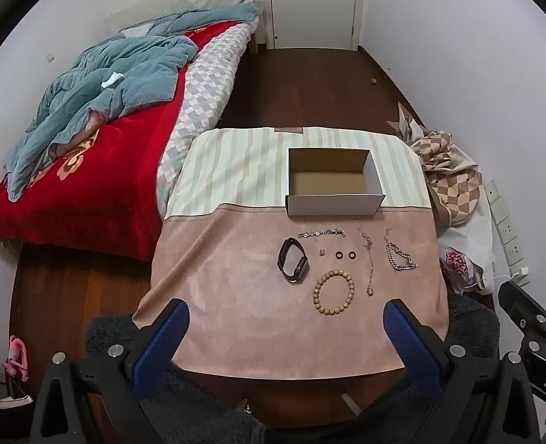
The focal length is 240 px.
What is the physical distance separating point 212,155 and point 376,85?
5.258ft

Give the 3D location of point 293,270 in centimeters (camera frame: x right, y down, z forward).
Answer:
(3.5, 8.3, 40.4)

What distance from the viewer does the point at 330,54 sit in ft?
5.927

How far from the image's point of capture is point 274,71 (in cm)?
163.5

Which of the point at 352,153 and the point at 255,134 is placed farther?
the point at 255,134

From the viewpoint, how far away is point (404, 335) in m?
0.083

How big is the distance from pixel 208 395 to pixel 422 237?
0.488m

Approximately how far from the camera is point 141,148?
51.5cm

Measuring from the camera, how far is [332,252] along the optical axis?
1.358 feet

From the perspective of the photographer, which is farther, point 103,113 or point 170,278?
point 103,113

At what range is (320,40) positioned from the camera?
1819 mm

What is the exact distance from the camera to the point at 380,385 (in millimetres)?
619

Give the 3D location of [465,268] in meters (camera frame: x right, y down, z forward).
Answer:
(0.667, 0.156, 0.608)

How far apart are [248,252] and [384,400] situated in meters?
0.355

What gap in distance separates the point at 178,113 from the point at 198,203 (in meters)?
0.347

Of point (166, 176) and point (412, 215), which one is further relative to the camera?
point (166, 176)

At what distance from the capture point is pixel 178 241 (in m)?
0.443
